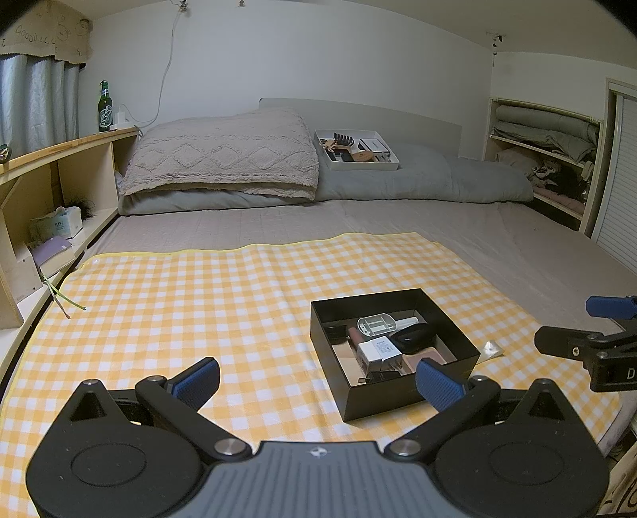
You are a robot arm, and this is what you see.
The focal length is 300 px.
Q: which one closer to camera, pixel (409,117) or pixel (266,88)? Tell me briefly.
A: Pixel (266,88), it seems.
Q: What's the range from the camera to pixel (218,46)? Tell me briefly.
A: About 0.931 meters from the camera.
Q: Need depth of pixel (255,129) from the camera. Tell me briefly.
A: Depth: 0.956 meters.
Q: Which is the more distant of pixel (310,155) and pixel (363,125)? Tell me briefly.
A: Pixel (363,125) is farther.
Q: what depth is pixel (483,216) at
Tell me briefly.
A: 1.126 meters or so.
Q: Based on this photo, what's the distance between pixel (266,88) and pixel (409,117)? Tell me briefly.
A: Close to 0.764 meters.
